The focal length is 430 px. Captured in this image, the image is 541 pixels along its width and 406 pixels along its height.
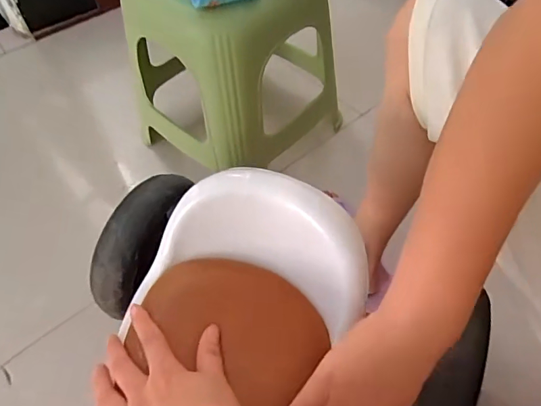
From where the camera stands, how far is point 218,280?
41.3cm

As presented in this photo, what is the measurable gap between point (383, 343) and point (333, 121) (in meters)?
0.65

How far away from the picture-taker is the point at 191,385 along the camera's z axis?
322 mm

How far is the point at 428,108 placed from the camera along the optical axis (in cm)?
40.0

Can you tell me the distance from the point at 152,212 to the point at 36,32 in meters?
0.89

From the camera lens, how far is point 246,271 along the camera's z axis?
1.379 ft

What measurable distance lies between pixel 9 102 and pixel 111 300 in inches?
39.32

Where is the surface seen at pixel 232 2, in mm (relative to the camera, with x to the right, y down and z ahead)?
(-52, -277, 578)

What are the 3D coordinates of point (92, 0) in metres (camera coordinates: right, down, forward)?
(-0.489, -0.559, 1.171)

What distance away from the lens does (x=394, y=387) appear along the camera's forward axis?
323 millimetres

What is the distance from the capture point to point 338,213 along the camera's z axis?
371mm

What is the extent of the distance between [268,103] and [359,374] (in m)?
0.80

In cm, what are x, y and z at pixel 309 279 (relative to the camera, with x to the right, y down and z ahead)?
(3.5, 6.7, 38.8)

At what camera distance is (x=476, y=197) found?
28.3cm

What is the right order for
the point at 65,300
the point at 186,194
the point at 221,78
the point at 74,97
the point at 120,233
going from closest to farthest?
1. the point at 186,194
2. the point at 120,233
3. the point at 221,78
4. the point at 65,300
5. the point at 74,97

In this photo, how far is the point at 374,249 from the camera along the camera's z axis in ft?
2.06

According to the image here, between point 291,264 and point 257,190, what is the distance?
0.244 feet

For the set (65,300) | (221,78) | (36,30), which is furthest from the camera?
(36,30)

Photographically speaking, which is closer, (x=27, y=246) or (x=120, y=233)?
(x=120, y=233)

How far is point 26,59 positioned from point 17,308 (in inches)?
28.52

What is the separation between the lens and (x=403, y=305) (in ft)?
1.01

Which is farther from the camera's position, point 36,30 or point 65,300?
point 36,30

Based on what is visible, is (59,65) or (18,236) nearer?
(18,236)
